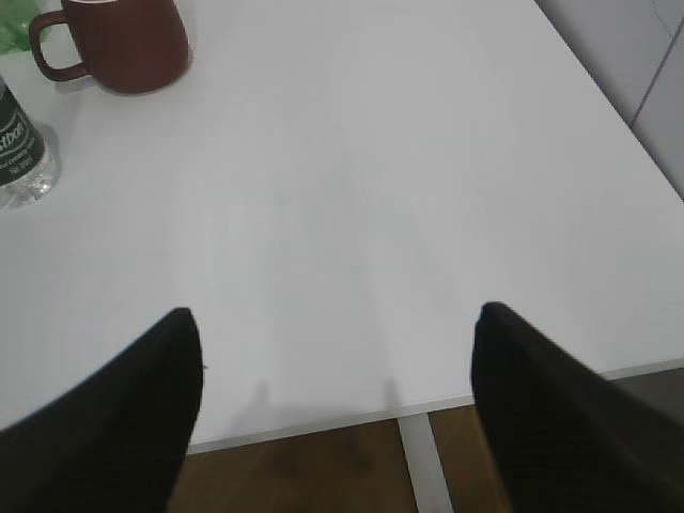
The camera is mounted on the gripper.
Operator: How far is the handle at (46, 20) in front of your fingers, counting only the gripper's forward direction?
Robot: 0.294 meters
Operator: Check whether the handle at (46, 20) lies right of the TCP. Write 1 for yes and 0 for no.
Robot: 0
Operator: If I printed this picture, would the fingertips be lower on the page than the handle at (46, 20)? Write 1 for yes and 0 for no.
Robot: 1
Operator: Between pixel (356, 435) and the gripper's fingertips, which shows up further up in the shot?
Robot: the gripper's fingertips
